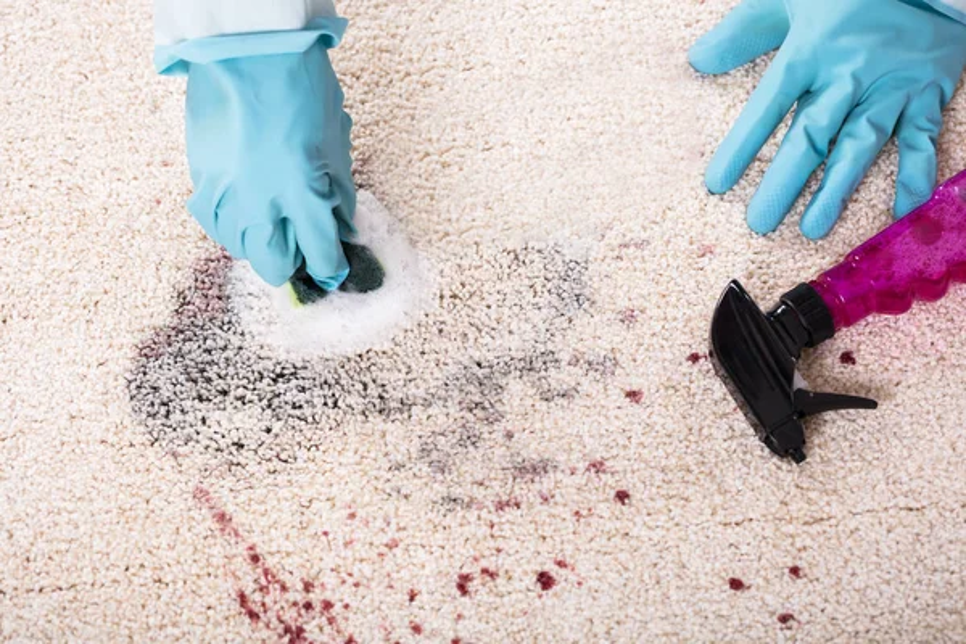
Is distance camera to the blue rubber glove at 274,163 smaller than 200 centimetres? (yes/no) yes
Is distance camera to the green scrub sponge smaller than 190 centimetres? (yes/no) yes
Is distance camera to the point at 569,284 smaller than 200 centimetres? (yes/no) yes
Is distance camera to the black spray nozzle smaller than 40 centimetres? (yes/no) no
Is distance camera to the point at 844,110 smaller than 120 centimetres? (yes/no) yes
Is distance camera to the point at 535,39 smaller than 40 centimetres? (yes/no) no
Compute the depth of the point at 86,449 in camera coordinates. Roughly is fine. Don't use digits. ninety centimetres
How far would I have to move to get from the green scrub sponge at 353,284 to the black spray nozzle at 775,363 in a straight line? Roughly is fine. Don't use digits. twenty-seven centimetres
